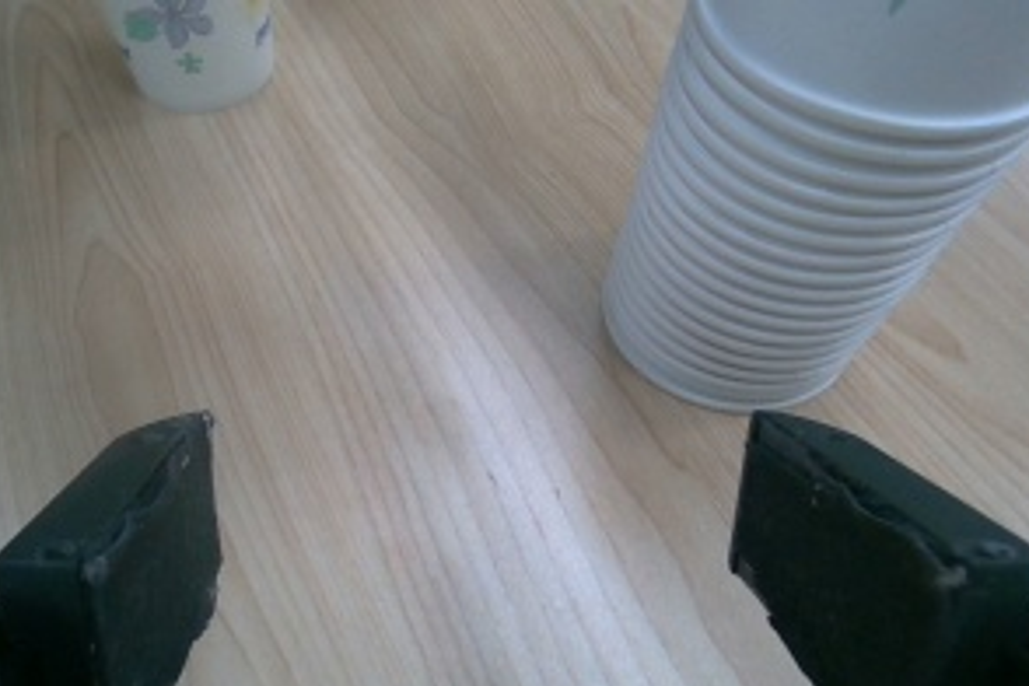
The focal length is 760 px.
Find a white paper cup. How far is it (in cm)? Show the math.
Pixel: (197, 43)
Edges: (127, 56), (271, 56)
Span in the image = 271 − 127 = 144 px
Real span ≈ 5.0 cm
Depth = focal length × real span / span in the image = 760 × 5.0 / 144 = 26.4 cm
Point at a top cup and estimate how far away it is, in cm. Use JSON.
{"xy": [960, 64], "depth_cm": 12.3}
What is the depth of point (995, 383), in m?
0.215
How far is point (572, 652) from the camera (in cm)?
17.9
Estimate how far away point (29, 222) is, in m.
0.254
